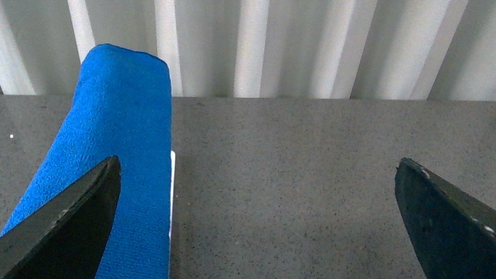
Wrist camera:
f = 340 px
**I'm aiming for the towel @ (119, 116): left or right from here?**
Left.

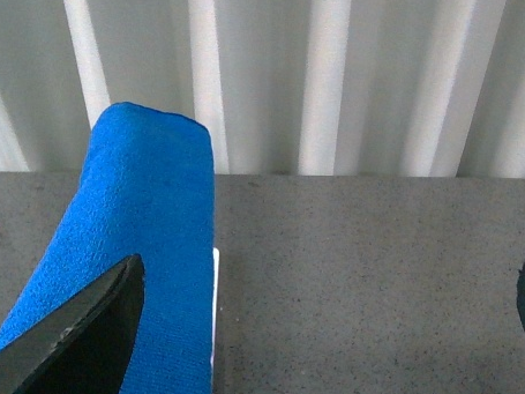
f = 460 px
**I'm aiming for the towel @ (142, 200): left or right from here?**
Left.

